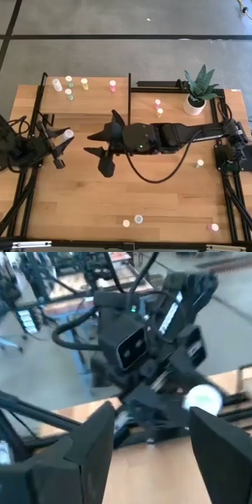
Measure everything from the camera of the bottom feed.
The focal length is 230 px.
Left or right: where is the white bottle at column 203, row 398 relative to the jaws?
Options: left | right
-> right
Forward gap along the gripper's axis between gripper tips and the white bottle at column 203, row 398?
Options: 5.4 cm | 9.6 cm
-> 9.6 cm
